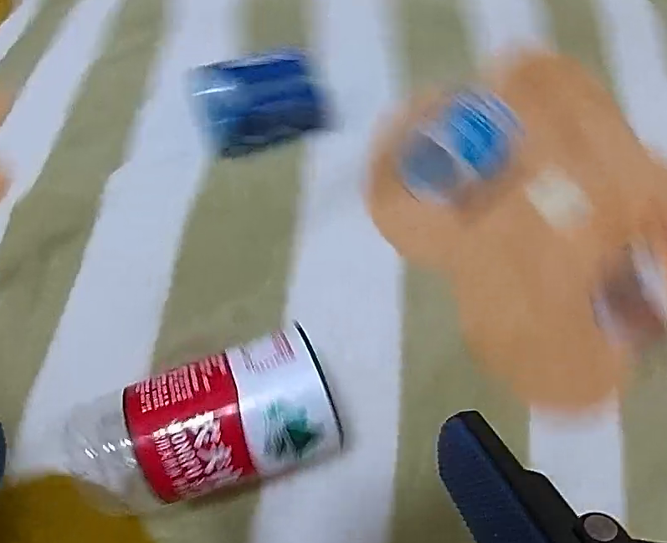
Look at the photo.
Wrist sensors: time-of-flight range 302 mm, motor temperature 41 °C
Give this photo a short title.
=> Items on a striped cloth
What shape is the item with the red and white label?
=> Roughly cylindrical
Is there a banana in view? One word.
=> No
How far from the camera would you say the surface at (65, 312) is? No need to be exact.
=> 29 cm
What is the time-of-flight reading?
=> 302 mm
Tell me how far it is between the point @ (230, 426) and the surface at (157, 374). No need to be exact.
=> 9 cm
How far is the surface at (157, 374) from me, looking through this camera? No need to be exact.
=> 28 cm
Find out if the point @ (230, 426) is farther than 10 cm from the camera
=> Yes
